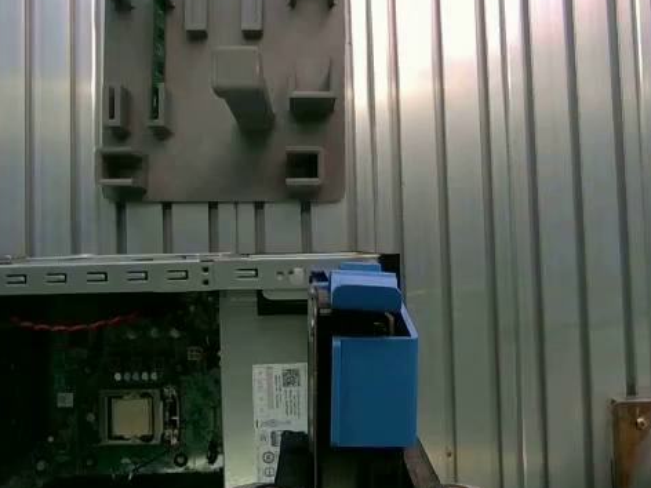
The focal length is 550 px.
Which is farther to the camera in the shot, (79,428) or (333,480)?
(79,428)

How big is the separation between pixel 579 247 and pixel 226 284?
0.327 metres

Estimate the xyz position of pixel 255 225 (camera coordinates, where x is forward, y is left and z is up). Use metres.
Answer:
(0.468, 0.060, 0.016)

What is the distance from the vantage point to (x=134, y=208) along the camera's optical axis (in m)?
0.462

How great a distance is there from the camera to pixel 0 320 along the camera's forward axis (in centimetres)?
38.7

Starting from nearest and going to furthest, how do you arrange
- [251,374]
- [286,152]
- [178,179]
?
[251,374] → [286,152] → [178,179]

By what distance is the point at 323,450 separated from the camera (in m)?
0.132

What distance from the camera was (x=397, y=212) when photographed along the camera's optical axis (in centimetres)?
47.2

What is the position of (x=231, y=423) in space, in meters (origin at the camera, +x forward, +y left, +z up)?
(0.310, 0.054, -0.102)

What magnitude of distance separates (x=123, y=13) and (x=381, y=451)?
1.469ft

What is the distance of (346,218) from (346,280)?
33.5 cm

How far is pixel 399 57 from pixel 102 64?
0.843 feet

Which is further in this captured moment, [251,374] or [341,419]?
[251,374]

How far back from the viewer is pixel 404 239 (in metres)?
0.470

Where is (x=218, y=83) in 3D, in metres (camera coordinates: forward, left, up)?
(0.323, 0.064, 0.096)

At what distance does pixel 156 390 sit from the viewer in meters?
0.441

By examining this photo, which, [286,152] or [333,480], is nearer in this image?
[333,480]

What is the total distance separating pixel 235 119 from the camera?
46.0 cm

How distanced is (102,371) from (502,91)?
41.4 centimetres

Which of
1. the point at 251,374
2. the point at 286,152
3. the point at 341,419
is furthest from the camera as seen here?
the point at 286,152

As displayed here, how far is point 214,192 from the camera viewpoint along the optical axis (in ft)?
1.508

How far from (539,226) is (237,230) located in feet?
0.854

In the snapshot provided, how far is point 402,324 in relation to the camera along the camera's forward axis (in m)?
0.135
